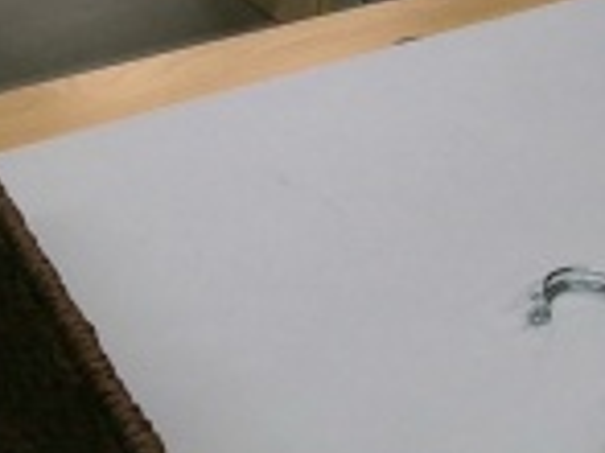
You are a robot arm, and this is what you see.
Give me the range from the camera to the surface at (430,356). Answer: about 36.9 cm
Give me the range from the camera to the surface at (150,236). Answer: about 42.2 cm
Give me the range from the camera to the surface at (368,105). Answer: about 53.2 cm
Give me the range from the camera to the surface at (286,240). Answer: about 42.4 cm
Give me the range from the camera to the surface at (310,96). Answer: about 53.4 cm
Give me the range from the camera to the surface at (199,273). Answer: about 40.3 cm
